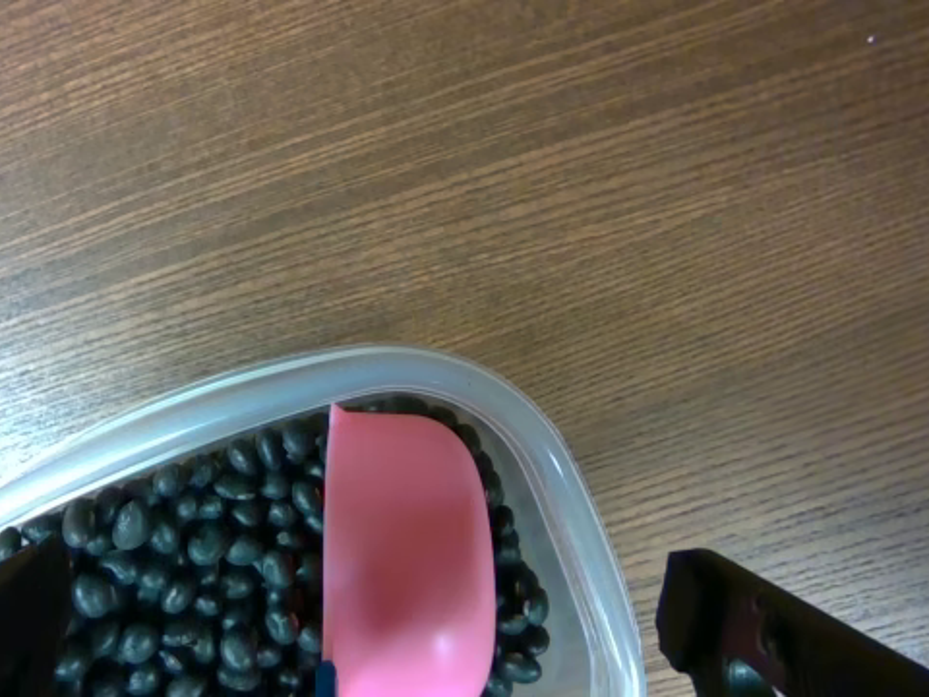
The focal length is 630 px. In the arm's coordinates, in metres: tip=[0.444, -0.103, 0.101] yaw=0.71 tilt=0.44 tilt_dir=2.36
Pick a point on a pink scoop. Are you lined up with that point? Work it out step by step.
Pink scoop: at (395, 502)
Spot straight below the gripper: (380, 521)
Offset right in the picture ~ 0.003 m
Offset up in the picture ~ 0.003 m
Picture right, in the arm's axes = (cos(yaw), sin(yaw)) = (cos(0.71), sin(0.71)) = (0.758, 0.652)
Picture up, in the arm's axes = (-sin(yaw), cos(yaw)) = (-0.652, 0.758)
Move = offset right * picture right + offset up * picture up = 0.003 * (0.758, 0.652) + 0.003 * (-0.652, 0.758) = (0.000, 0.004) m
Target = tip + move = (0.444, -0.103) + (0.000, 0.004) = (0.444, -0.099) m
Distance to move = sqrt(0.000**2 + 0.004**2) = 0.004 m
Lined up (within 0.02 m)? 0.004 < 0.02, so yes
